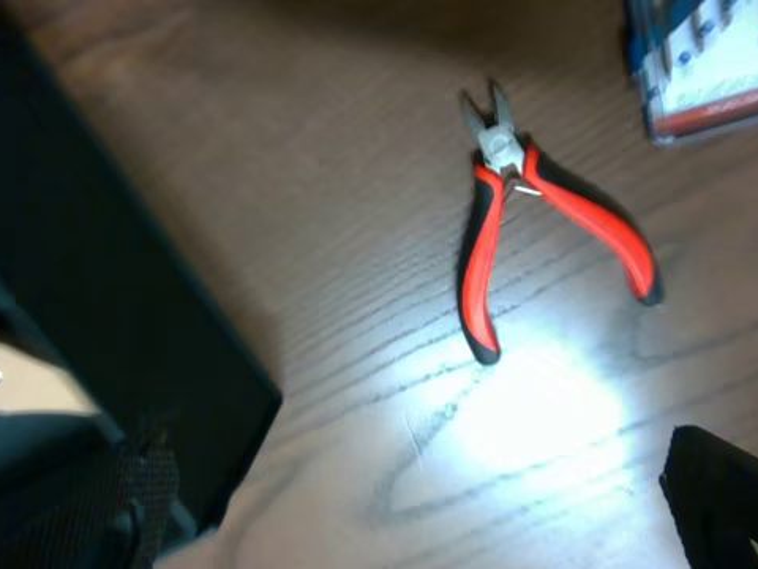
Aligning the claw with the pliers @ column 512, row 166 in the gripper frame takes 37 millimetres to the right and 29 millimetres up.
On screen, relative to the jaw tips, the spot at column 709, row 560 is lower.
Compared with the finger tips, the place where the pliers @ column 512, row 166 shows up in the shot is higher.
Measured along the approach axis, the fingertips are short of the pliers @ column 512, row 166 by 127 millimetres.
